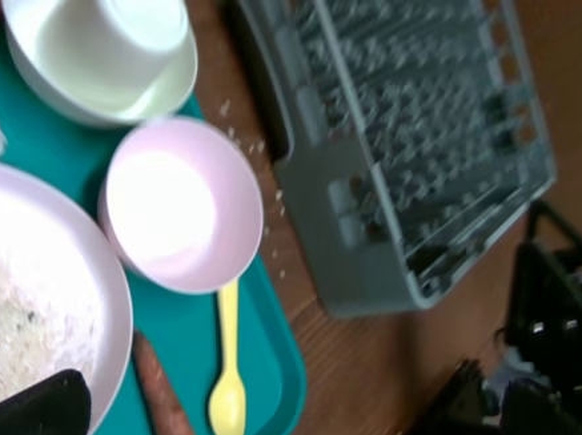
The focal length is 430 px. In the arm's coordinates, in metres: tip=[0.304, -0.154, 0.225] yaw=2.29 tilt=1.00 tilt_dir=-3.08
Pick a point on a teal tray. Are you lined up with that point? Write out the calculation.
Teal tray: pixel (60, 150)
Going straight down, the gripper lands at: (33, 368)
Gap right in the image ≈ -0.004 m
Gap up in the image ≈ 0.139 m
Image right, in the arm's axes = (cos(yaw), sin(yaw)) = (cos(2.29), sin(2.29)) = (-0.659, 0.752)
Image up, in the arm's axes = (-sin(yaw), cos(yaw)) = (-0.752, -0.659)
Move = gap right · image right + gap up · image up = -0.004 · (-0.659, 0.752) + 0.139 · (-0.752, -0.659) = (-0.102, -0.095) m
Goal = tip + move = (0.304, -0.154) + (-0.102, -0.095) = (0.202, -0.249) m
Distance to move = √((-0.102)² + (-0.095)²) = 0.139 m
Lined up (within 0.02 m)? 0.139 ≥ 0.02, so no
